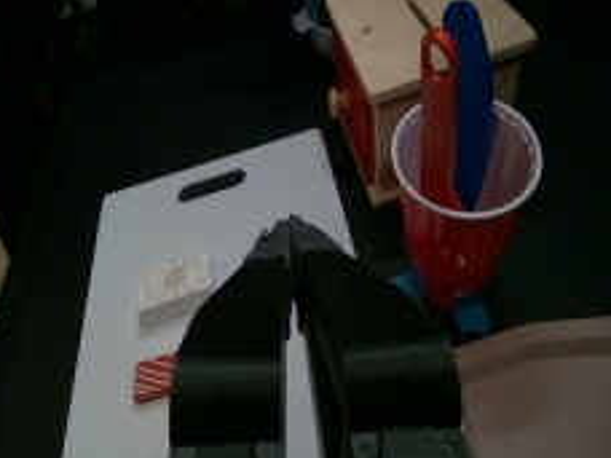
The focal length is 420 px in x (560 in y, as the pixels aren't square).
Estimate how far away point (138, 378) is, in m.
0.370
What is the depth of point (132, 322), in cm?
41.6
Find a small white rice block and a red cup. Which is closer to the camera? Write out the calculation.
Small white rice block: pixel (175, 287), depth ≈ 40.2 cm
Red cup: pixel (454, 253), depth ≈ 30.0 cm
Depths: 30.0 < 40.2
Closer to the camera: red cup
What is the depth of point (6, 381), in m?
0.411
